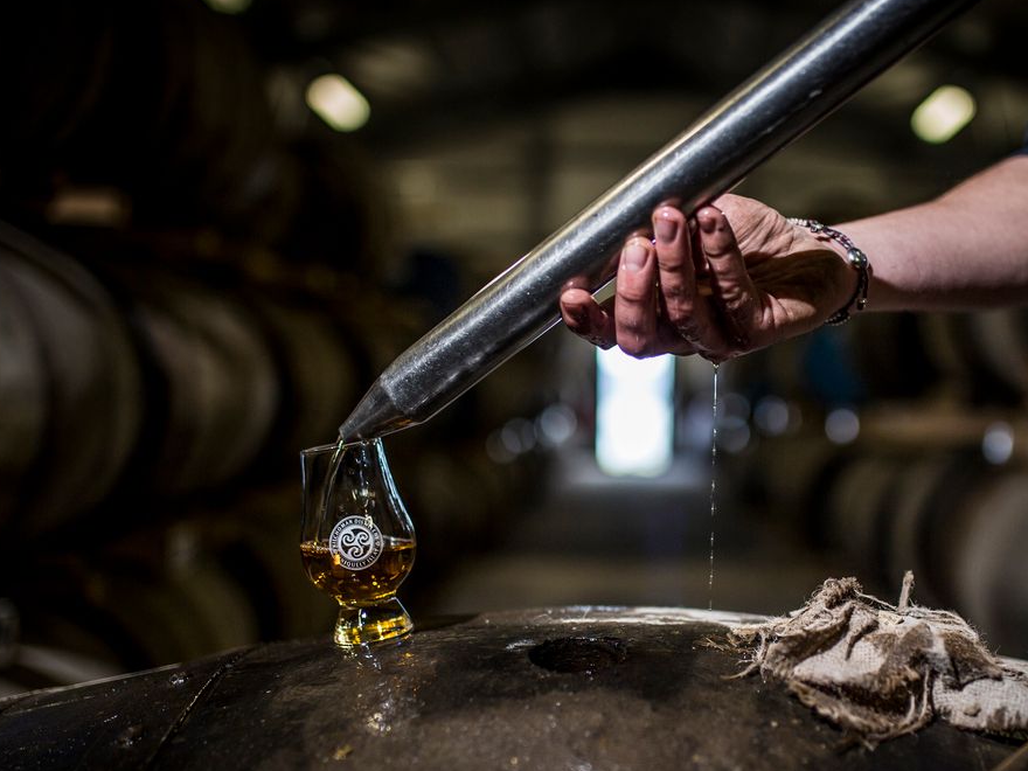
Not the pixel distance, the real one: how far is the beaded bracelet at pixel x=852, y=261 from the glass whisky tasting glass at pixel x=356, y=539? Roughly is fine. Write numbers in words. Three hundred forty-seven millimetres.
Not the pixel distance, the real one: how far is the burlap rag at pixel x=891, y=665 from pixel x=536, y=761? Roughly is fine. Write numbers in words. One hundred seventy-one millimetres.
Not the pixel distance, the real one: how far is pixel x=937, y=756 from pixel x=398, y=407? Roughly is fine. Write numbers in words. Three hundred thirty-five millimetres.
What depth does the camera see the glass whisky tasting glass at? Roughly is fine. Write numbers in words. Six hundred fifty-five millimetres.
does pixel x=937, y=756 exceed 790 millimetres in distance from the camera Nope.
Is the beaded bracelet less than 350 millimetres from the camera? Nope.
